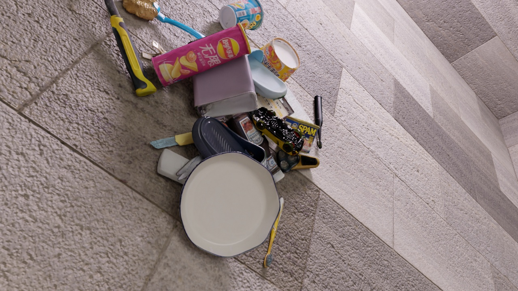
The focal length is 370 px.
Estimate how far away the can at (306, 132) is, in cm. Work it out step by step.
Edge pixels: (283, 118), (317, 132)
Actual span parallel to the image plane ≈ 9.9 cm
Span in pixels = √((317 − 283)² + (132 − 118)²) = 37 px
Depth = focal length × actual span ÷ span in pixels = 370 × 9.9 ÷ 37 = 99.0 cm
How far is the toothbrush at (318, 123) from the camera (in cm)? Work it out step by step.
Edge pixels: (317, 95), (319, 148)
Actual span parallel to the image plane ≈ 17.1 cm
Span in pixels = √((319 − 317)² + (148 − 95)²) = 53 px
Depth = focal length × actual span ÷ span in pixels = 370 × 17.1 ÷ 53 = 119.4 cm
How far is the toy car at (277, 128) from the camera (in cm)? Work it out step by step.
Edge pixels: (250, 111), (301, 150)
Actual span parallel to the image plane ≈ 16.2 cm
Span in pixels = √((301 − 250)² + (150 − 111)²) = 64 px
Depth = focal length × actual span ÷ span in pixels = 370 × 16.2 ÷ 64 = 93.7 cm
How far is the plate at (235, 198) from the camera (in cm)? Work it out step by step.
Edge pixels: (229, 152), (229, 257)
Actual span parallel to the image plane ≈ 20.9 cm
Span in pixels = 257 − 152 = 105 px
Depth = focal length × actual span ÷ span in pixels = 370 × 20.9 ÷ 105 = 73.6 cm
